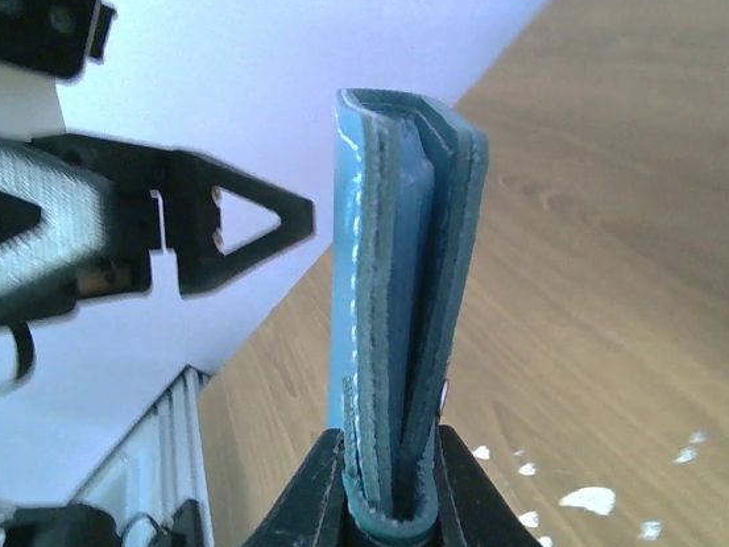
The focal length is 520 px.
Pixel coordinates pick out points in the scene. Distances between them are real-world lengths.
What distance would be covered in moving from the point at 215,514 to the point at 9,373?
0.318 meters

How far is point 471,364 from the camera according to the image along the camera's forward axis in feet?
1.201

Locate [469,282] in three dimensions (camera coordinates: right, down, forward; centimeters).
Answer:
(8.5, 0.8, 41.4)

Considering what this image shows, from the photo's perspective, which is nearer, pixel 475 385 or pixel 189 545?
pixel 475 385

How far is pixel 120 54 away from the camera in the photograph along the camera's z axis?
51.2 centimetres

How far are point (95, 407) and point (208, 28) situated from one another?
481mm

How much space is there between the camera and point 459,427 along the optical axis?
34.1cm

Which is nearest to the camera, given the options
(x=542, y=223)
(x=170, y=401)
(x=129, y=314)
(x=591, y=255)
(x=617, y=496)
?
(x=617, y=496)

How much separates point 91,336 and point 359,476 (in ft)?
2.120

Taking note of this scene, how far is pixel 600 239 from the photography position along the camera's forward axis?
1.144ft

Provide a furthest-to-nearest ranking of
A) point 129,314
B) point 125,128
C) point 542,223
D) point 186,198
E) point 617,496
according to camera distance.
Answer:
point 129,314, point 125,128, point 542,223, point 617,496, point 186,198

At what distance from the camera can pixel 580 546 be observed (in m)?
0.251

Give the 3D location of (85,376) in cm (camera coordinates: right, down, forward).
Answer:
(-34.4, 12.7, 64.5)

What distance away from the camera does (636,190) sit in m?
0.350

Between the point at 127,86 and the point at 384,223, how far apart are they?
55.2 cm

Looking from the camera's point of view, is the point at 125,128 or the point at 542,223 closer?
the point at 542,223

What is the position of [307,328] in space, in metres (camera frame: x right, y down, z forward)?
(-0.059, 0.058, 0.544)

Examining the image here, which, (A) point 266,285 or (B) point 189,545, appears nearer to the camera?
(B) point 189,545

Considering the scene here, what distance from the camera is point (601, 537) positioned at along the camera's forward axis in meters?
0.246

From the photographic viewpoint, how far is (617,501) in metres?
0.250

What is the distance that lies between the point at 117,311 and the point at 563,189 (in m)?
0.515

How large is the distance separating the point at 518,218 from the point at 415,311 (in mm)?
370

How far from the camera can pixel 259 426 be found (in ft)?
1.661
